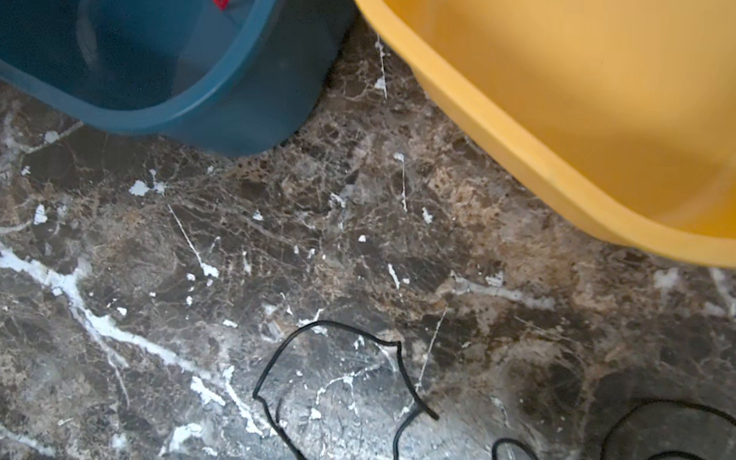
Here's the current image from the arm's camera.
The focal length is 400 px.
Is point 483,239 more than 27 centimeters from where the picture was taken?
no
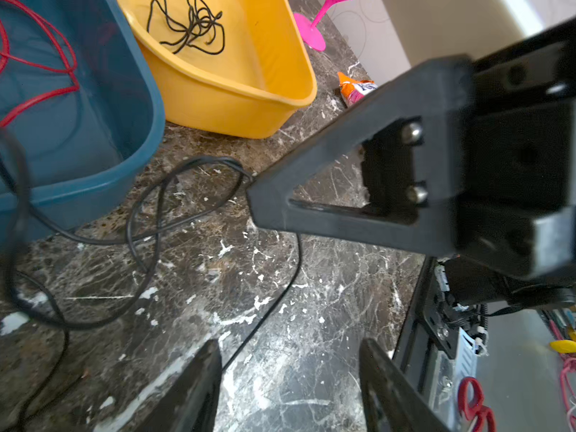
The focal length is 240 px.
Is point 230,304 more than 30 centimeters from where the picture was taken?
no
